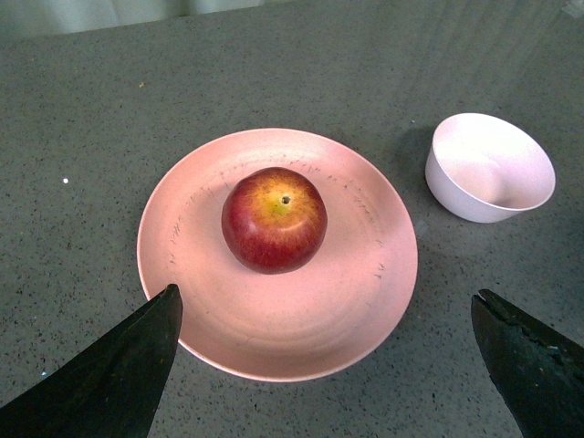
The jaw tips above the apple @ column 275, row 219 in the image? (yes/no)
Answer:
no
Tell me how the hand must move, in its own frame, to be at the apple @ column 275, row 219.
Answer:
1.9 cm left; 4.9 cm down; 13.4 cm forward
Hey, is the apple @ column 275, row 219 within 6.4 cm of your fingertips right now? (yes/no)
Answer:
no
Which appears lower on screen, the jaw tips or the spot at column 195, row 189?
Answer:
the jaw tips
